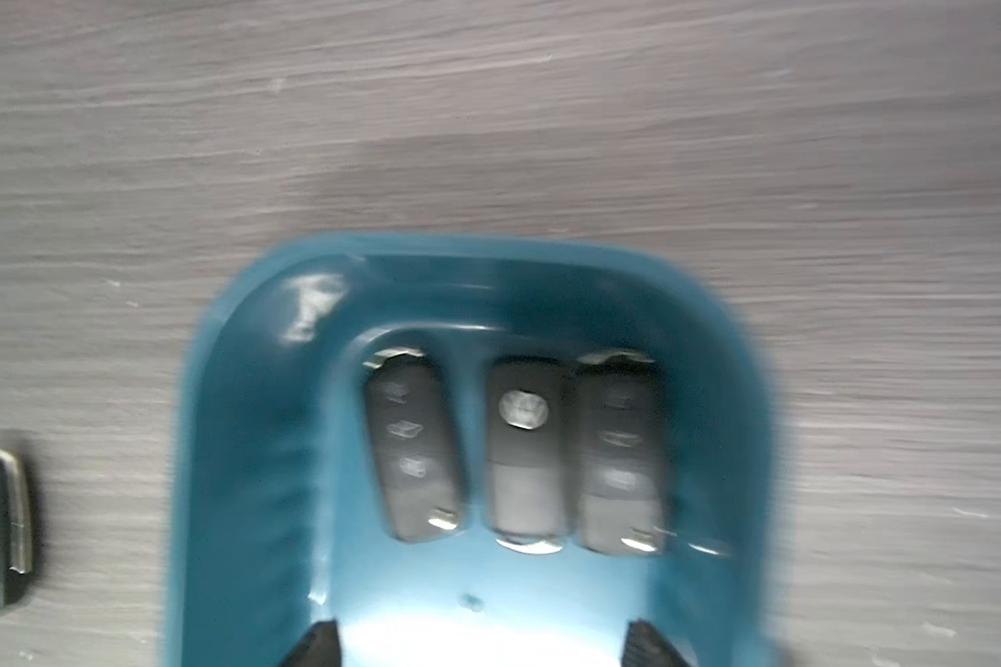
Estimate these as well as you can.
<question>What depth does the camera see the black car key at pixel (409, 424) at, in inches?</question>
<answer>6.5</answer>
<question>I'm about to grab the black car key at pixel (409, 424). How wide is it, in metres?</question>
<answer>0.030</answer>
